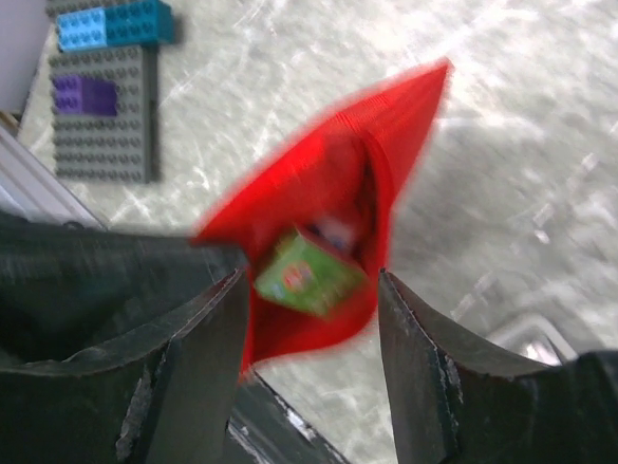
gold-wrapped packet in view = No.
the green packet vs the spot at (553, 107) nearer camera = The green packet.
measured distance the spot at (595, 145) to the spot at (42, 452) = 31.2 cm.
